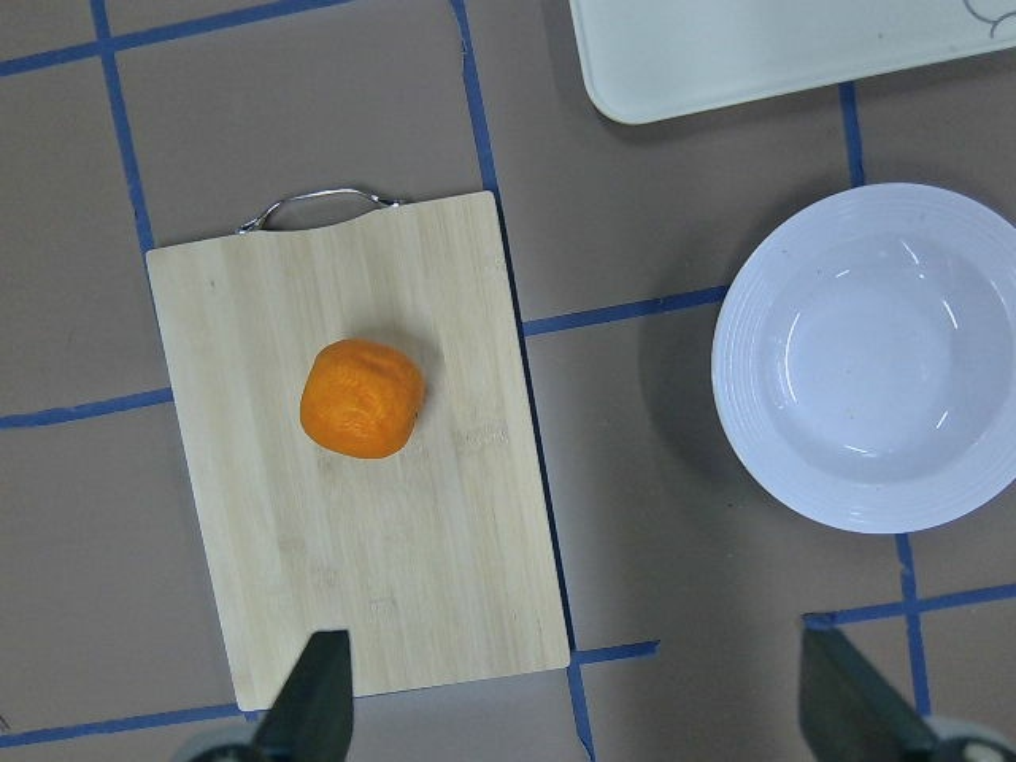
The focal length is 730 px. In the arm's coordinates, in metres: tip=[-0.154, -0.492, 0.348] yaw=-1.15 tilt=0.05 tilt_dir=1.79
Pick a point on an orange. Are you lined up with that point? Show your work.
Orange: at (361, 396)
Going straight down, the gripper lands at: (554, 417)
Gap right in the image: about -0.118 m
Gap up in the image: about 0.023 m
Image right, in the arm's axes = (cos(yaw), sin(yaw)) = (cos(-1.15), sin(-1.15)) = (0.408, -0.913)
Image up, in the arm's axes = (-sin(yaw), cos(yaw)) = (0.913, 0.408)
Move = gap right * image right + gap up * image up = -0.118 * (0.408, -0.913) + 0.023 * (0.913, 0.408) = (-0.027, 0.117) m
Target = tip + move = (-0.154, -0.492) + (-0.027, 0.117) = (-0.181, -0.375) m
Length of the move = sqrt((-0.027)^2 + 0.117^2) = 0.120 m
Lined up (within 0.02 m)? 0.120 >= 0.02, so no
